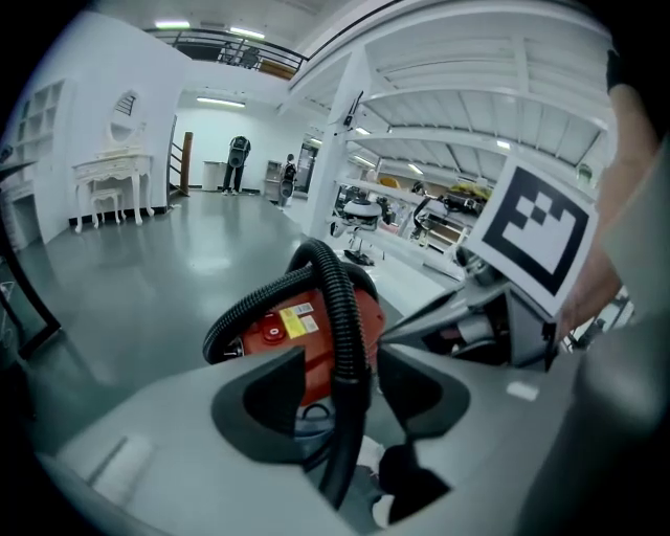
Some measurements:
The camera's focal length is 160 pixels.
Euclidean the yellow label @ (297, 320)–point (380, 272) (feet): 5.4
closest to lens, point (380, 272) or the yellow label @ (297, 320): yellow label @ (297, 320)
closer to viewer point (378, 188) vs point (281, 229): point (378, 188)
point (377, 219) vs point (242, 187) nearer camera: point (377, 219)
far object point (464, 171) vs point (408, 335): point (464, 171)
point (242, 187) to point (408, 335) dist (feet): 17.2
